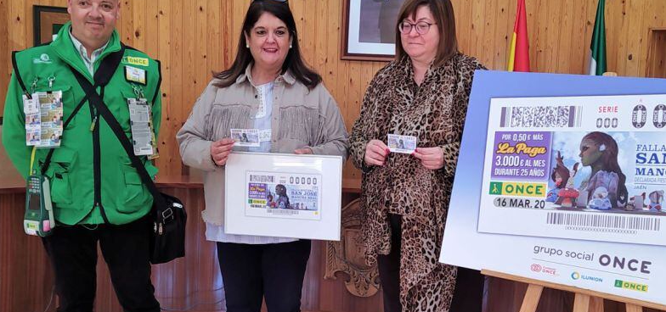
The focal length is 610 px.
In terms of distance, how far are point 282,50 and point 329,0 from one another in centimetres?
253

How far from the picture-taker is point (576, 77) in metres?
1.64

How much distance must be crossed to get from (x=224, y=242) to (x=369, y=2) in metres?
2.75

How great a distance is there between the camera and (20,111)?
200 cm

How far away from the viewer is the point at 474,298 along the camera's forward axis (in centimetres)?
194

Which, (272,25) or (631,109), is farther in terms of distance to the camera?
(272,25)

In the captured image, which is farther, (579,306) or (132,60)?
(132,60)

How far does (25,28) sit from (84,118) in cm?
290

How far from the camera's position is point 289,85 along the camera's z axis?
2.09m

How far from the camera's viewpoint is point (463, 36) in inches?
173

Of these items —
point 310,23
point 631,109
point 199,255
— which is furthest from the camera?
point 310,23

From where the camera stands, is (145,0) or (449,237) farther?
(145,0)

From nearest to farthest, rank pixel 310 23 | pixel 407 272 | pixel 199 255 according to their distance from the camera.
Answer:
pixel 407 272 < pixel 199 255 < pixel 310 23

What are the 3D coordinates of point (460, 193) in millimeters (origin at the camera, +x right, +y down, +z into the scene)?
(369, 109, 1754)

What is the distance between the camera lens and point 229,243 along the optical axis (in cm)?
208

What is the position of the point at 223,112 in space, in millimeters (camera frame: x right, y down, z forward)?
(-369, -148, 2080)

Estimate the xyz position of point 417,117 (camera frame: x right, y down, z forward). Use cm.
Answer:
(26, -12, 187)

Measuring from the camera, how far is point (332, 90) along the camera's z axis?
14.9ft

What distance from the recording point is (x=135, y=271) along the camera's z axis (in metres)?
2.12

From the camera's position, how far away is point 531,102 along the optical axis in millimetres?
1691

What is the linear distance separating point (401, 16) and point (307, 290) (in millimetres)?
2160

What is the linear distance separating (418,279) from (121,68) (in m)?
1.19

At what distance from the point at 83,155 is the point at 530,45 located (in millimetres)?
3310
